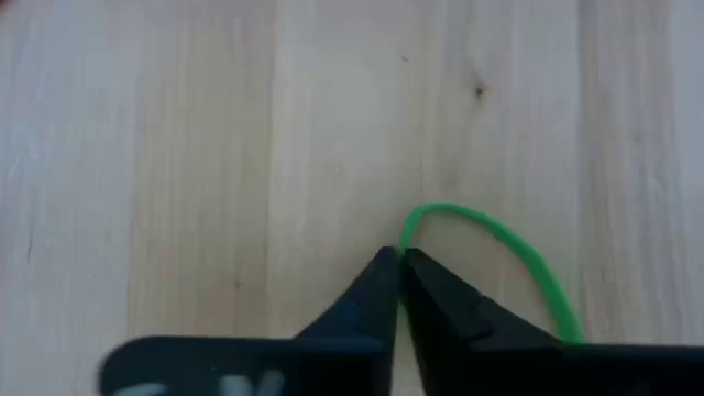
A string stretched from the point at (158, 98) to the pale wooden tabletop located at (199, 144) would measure 0.7 in.
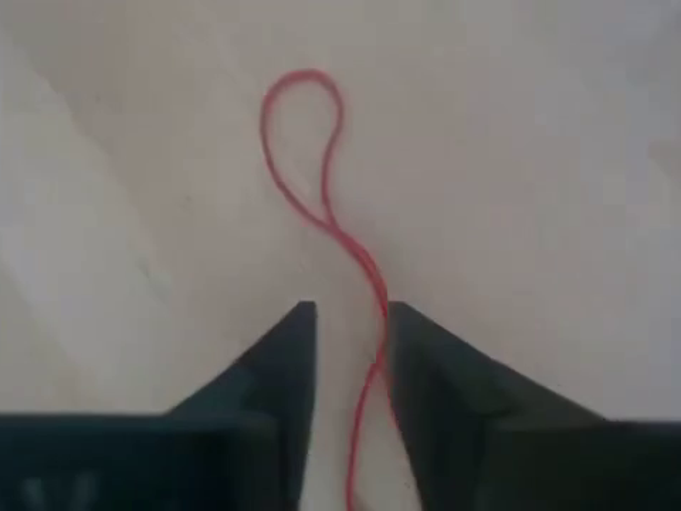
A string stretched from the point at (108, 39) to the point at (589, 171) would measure 6.5 in.
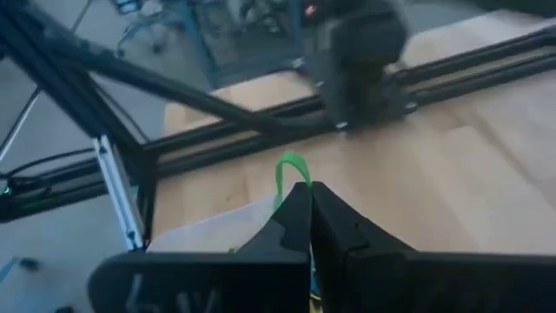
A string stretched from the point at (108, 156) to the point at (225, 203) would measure 6.4 in.
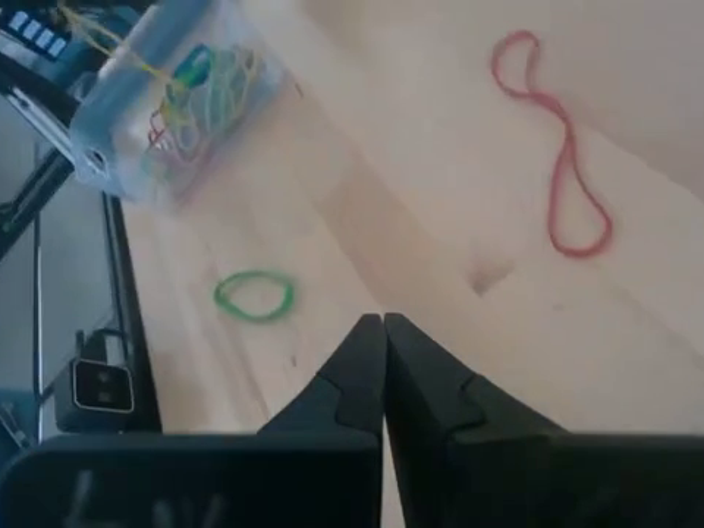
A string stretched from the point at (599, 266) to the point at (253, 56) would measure 13.6 in.
